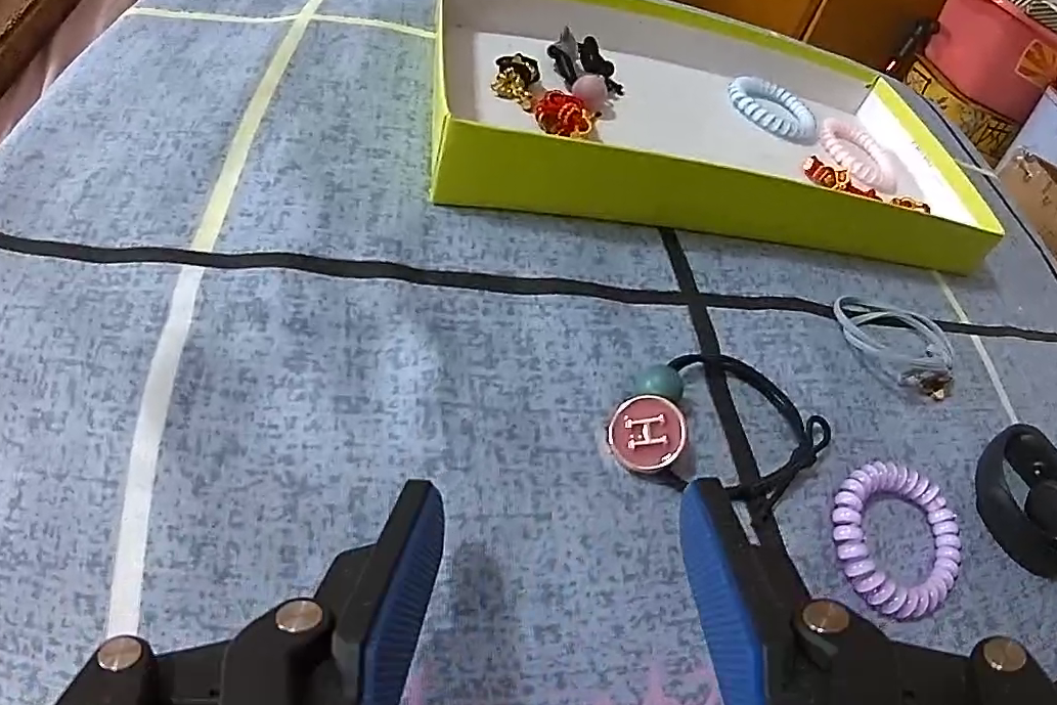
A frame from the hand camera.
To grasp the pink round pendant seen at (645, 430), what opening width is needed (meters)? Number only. 0.020
